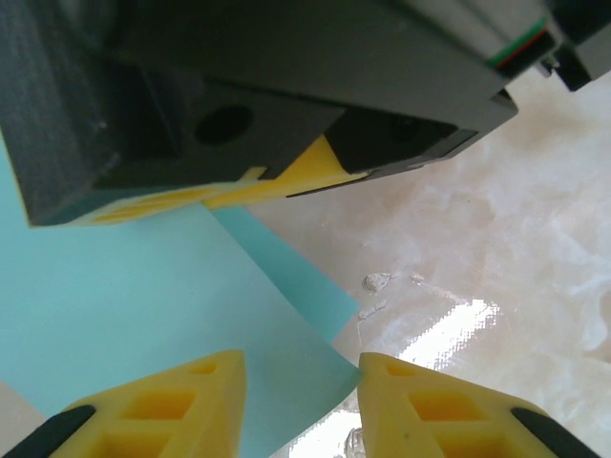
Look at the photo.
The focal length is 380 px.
gripper advance to level with the paper at [109, 305] (centimeters) ... 3.2
TCP lateral offset to the paper at [109, 305] (centimeters) ... 6.5 left
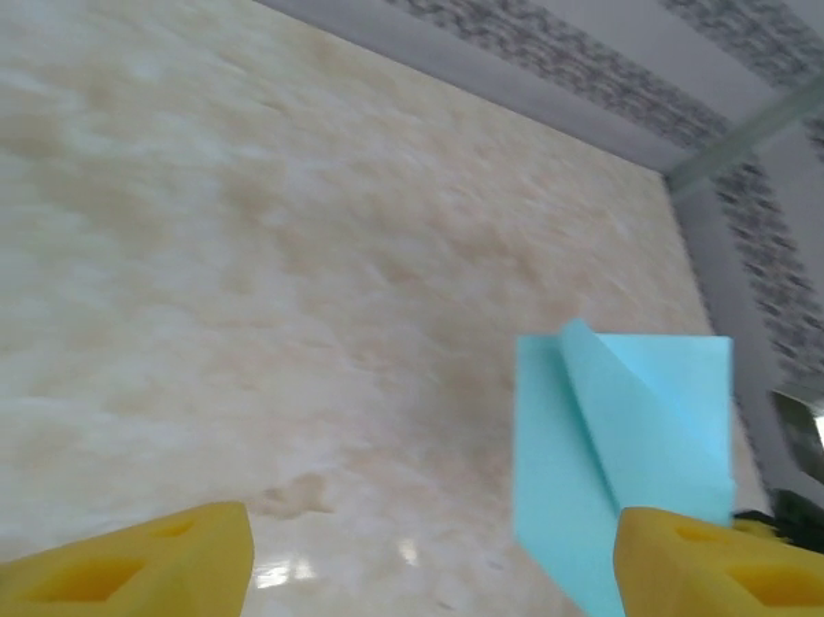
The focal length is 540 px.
gripper advance to level with the paper at [623, 418] (centimeters) ... 11.8
TCP lateral offset to the paper at [623, 418] (centimeters) ... 7.9 right
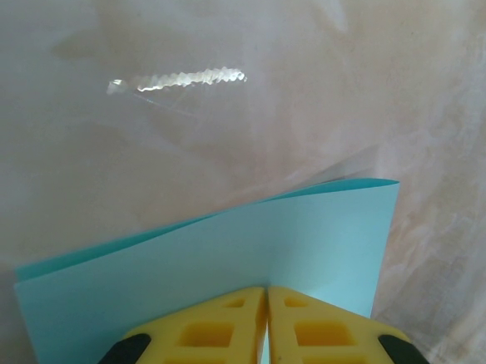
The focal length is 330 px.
gripper advance to level with the paper at [313, 240] (centimeters) ... 1.2
TCP lateral offset to the paper at [313, 240] (centimeters) ... 1.5 right
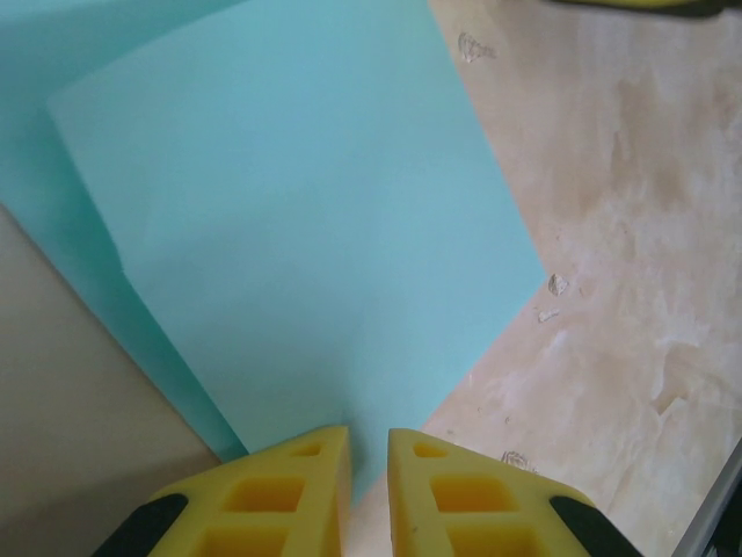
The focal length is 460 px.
gripper advance to level with the paper at [286, 165] (centimeters) ... 1.7
TCP lateral offset to the paper at [286, 165] (centimeters) ... 1.5 left
